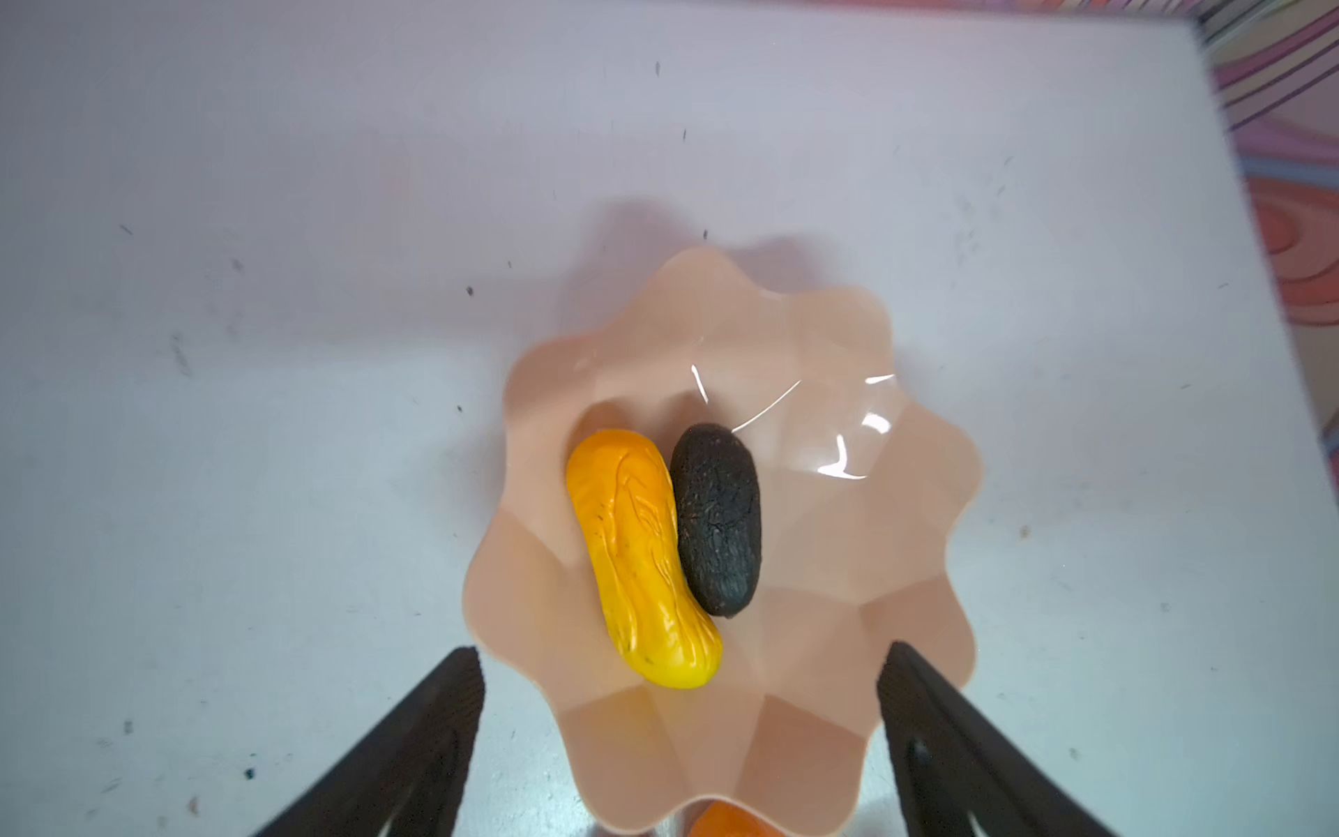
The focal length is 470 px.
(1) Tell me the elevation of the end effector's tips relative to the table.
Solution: The drop is 178 mm.
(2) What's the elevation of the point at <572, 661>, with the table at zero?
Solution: It's 40 mm up.
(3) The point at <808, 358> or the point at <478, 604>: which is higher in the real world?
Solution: The point at <478, 604> is higher.
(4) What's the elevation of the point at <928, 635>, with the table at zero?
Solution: Its height is 54 mm.
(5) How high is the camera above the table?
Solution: It's 277 mm up.
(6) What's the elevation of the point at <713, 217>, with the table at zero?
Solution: It's 0 mm up.
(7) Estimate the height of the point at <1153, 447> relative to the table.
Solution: Its height is 0 mm.
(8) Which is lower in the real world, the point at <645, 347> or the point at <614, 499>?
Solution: It's the point at <645, 347>.
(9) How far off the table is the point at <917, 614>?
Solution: It's 48 mm up.
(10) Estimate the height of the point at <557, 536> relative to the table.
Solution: It's 32 mm up.
